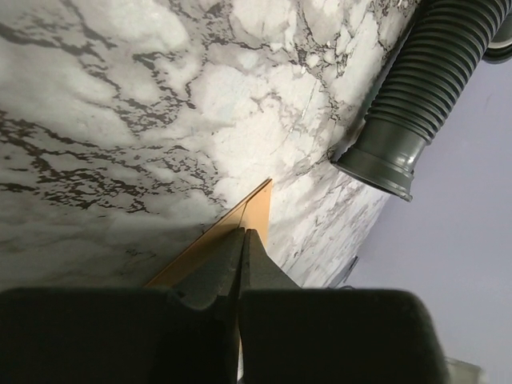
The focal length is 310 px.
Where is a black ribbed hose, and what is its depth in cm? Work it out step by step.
Location: (452, 34)
Endpoints: (391, 67), (456, 101)
Apparent span = sqrt((456 - 391)^2 + (101 - 67)^2) = 73 px
Real span ≈ 4.4 cm
Depth = focal length * real span / apparent span = 310 * 4.4 / 73 = 18.7 cm
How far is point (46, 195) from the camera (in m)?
0.065
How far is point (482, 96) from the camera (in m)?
0.689
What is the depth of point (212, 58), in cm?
8.2
